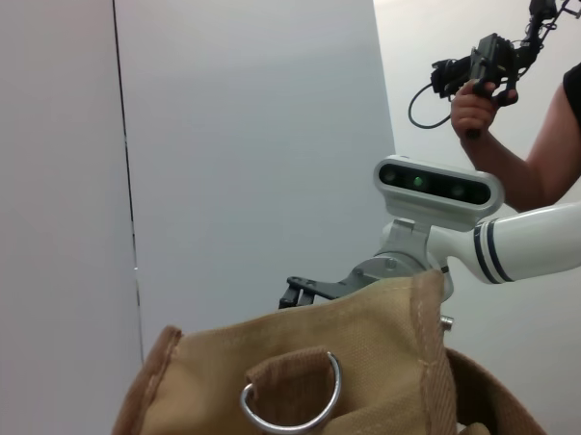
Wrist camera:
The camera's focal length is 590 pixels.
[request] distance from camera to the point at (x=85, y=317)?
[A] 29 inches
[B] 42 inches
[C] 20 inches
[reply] A
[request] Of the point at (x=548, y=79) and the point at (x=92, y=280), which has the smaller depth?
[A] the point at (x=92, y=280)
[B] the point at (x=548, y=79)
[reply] A
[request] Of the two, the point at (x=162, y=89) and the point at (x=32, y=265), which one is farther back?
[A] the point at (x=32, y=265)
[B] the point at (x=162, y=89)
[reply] B
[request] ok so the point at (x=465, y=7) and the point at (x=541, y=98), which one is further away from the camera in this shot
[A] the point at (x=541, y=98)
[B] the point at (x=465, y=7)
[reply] B
